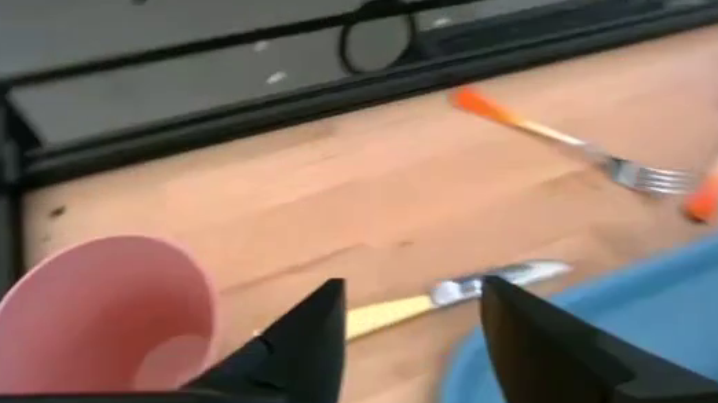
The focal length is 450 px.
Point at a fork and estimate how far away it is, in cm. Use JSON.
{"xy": [649, 180], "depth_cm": 35.2}
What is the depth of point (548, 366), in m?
0.074
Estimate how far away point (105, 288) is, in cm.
19.9
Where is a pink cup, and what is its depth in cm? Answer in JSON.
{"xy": [99, 326], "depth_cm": 21.1}
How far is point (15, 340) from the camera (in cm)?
17.1
